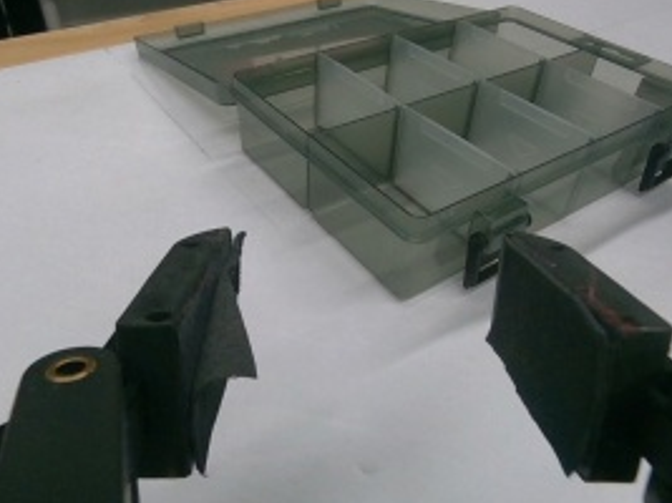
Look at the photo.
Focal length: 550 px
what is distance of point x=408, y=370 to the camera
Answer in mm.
187 mm
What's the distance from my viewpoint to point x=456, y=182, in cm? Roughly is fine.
23 cm
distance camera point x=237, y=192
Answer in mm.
252 mm
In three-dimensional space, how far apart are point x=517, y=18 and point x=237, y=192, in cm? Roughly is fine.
21 cm
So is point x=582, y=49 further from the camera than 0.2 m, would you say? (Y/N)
Y
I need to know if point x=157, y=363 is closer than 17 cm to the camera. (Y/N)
Y
